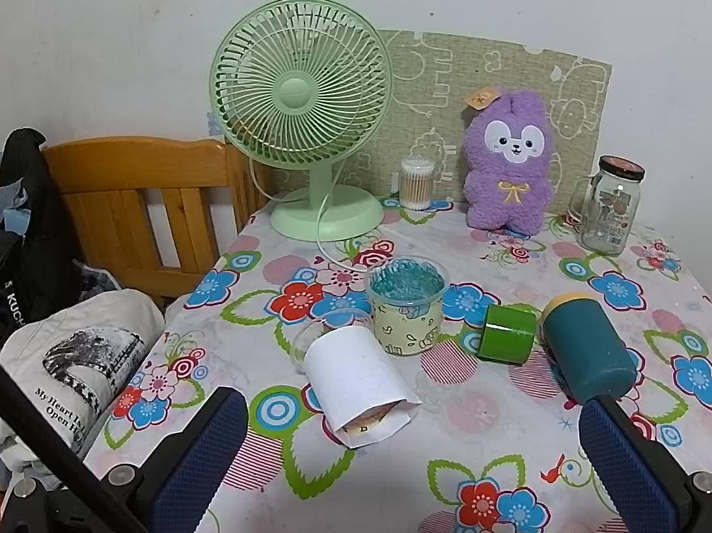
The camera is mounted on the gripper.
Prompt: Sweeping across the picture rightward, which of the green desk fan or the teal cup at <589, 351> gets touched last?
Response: the teal cup

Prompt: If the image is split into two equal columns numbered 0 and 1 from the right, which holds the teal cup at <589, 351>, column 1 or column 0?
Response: column 0

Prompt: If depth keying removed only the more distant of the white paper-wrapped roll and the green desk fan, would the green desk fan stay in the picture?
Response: no

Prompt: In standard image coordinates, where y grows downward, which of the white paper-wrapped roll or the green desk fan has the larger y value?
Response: the white paper-wrapped roll

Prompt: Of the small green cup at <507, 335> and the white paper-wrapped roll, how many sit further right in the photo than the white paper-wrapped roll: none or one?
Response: one

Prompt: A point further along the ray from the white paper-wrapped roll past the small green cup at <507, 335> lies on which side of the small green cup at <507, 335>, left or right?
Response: right

